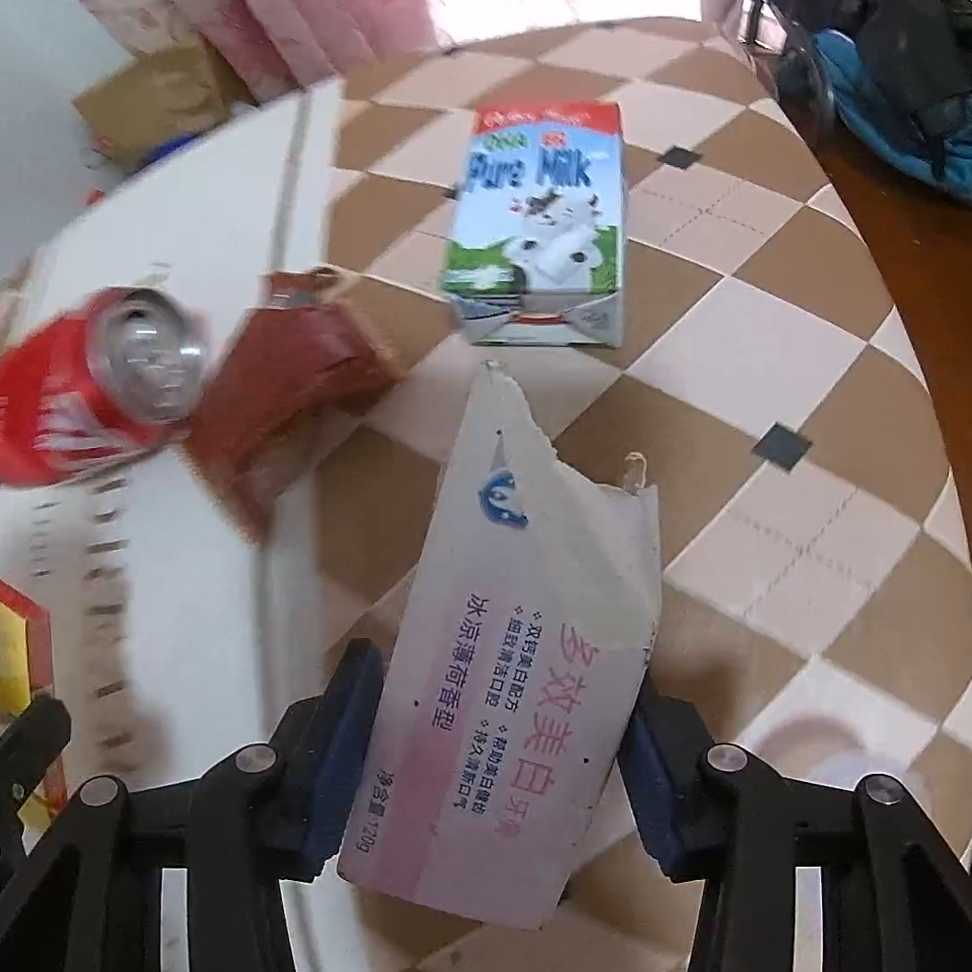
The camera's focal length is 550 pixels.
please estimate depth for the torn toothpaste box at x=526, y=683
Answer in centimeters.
Approximately 9.8 centimeters.
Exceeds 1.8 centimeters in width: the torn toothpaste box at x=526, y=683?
Yes.
